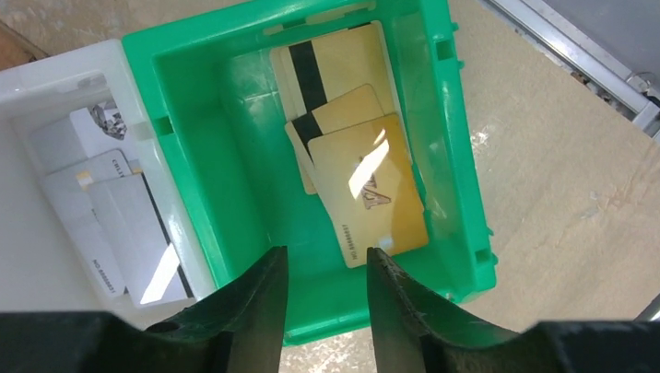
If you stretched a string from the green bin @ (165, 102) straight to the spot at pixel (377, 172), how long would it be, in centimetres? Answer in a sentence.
The real-world distance between the green bin @ (165, 102) and the spot at pixel (377, 172) is approximately 12.5 centimetres.

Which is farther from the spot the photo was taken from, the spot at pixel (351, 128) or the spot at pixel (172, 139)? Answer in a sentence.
Between the spot at pixel (351, 128) and the spot at pixel (172, 139), the greater distance from the camera belongs to the spot at pixel (351, 128).

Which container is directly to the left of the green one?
A white bin

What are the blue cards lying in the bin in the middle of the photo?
They're gold, not blue.

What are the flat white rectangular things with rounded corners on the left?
White plastic cards

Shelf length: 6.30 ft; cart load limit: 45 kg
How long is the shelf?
The shelf is 6.30 ft long.

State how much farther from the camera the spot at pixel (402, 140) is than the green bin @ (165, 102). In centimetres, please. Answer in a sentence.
The range offset of the spot at pixel (402, 140) beyond the green bin @ (165, 102) is 7.9 centimetres.

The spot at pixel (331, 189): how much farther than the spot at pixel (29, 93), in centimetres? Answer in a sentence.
Behind the spot at pixel (29, 93), at a greater camera distance, sits the spot at pixel (331, 189), by 8.7 centimetres.

